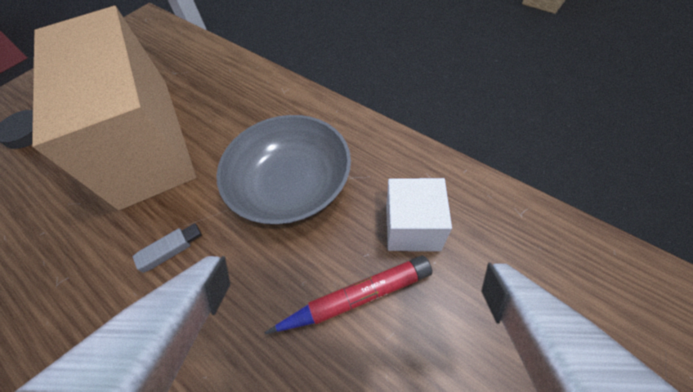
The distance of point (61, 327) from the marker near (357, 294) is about 22.3 cm.
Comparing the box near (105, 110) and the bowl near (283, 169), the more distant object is the bowl.
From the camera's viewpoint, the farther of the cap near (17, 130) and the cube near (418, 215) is the cap.
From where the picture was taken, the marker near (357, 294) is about 22.8 cm away.
